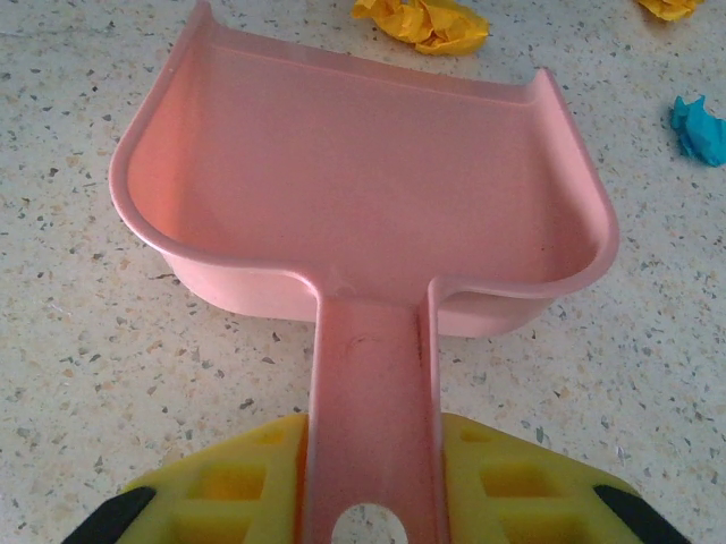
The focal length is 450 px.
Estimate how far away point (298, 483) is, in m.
0.08
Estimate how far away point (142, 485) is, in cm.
6.8
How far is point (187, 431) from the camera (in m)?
0.13
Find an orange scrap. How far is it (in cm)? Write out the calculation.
Location: (425, 23)
Edge pixels: (378, 27), (488, 27)
Apparent span = 488 - 378 = 110 px
Actual span ≈ 4.8 cm
Distance from the camera = focal length * actual span / apparent span = 450 * 4.8 / 110 = 19.6 cm
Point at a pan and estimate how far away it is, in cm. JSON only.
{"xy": [363, 170], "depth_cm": 15.9}
